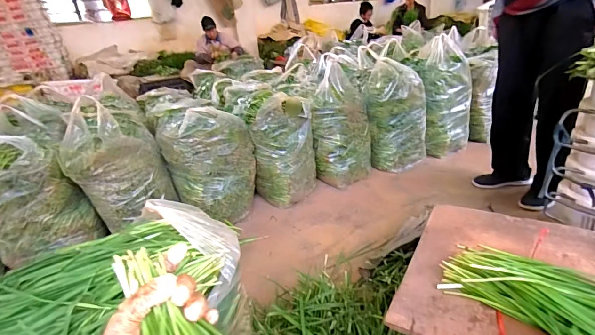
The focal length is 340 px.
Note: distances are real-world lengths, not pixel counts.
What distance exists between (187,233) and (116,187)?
2.737 feet

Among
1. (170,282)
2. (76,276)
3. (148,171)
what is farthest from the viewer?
(148,171)

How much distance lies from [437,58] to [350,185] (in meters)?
0.799

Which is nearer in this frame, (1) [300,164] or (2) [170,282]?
(2) [170,282]

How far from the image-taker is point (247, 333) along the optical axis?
2.391 ft

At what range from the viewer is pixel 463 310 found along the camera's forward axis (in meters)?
0.571

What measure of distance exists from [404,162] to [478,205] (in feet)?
1.420

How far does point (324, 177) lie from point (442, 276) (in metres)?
1.091

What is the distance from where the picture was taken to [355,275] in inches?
45.76

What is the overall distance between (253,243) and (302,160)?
1.410ft

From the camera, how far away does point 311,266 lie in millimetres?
1253

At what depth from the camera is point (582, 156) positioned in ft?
2.851

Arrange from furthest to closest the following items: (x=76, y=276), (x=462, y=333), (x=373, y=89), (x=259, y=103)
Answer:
(x=373, y=89) > (x=259, y=103) > (x=76, y=276) > (x=462, y=333)

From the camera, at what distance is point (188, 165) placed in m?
1.365

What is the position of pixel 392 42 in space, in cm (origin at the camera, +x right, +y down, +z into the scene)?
(58.4, -76.8, 209.1)

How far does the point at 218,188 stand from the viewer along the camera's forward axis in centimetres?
142.4

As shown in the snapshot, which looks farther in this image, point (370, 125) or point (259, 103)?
point (370, 125)

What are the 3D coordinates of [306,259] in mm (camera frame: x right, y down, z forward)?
(33, 346, 1291)

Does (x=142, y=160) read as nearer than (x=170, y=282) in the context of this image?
No

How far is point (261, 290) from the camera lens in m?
1.142

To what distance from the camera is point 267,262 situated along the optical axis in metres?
1.269

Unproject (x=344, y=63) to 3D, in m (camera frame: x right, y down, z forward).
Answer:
(0.266, -0.583, 1.918)

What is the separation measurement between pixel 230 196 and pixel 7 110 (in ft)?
3.478
